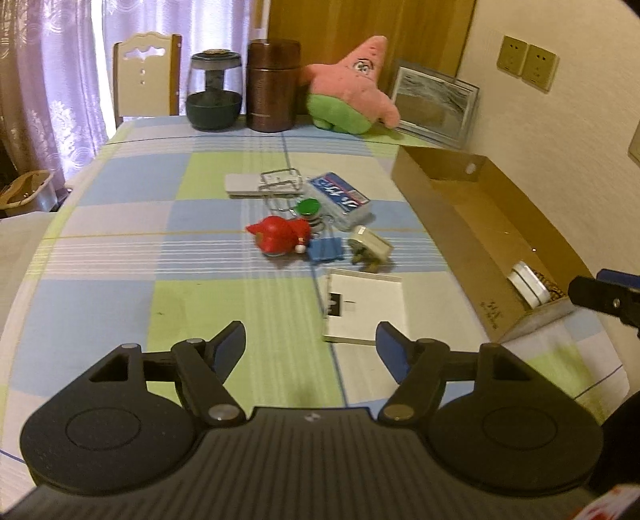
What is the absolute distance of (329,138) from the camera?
1.921 feet

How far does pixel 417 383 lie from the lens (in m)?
0.07

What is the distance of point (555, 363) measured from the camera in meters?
0.26

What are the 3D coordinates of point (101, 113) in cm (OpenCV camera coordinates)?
(-109.5, -73.1, 113.6)

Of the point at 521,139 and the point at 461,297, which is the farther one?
the point at 521,139

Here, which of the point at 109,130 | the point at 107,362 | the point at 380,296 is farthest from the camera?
the point at 109,130

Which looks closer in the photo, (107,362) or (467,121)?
(107,362)

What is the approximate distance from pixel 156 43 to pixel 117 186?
0.92 m

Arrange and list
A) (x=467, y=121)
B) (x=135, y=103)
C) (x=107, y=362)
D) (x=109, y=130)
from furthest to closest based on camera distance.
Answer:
(x=109, y=130), (x=135, y=103), (x=467, y=121), (x=107, y=362)

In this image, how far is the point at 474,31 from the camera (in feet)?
1.70

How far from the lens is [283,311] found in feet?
0.96

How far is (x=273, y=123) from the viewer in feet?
1.86

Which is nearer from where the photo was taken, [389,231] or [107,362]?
[107,362]

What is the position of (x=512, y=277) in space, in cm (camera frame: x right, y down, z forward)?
(24.0, 2.7, 29.8)

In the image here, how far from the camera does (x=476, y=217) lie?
44.9 cm

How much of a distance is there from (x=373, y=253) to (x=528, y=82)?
0.53 m

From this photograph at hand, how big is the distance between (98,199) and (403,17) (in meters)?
0.73

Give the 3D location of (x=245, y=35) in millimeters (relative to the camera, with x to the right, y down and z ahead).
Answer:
(-318, -1046, 1120)

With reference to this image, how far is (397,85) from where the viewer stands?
0.61 meters

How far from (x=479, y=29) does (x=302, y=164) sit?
60.1cm

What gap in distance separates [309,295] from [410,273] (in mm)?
128

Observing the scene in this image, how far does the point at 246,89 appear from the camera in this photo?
1.746 ft

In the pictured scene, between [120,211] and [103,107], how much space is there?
1.30 meters
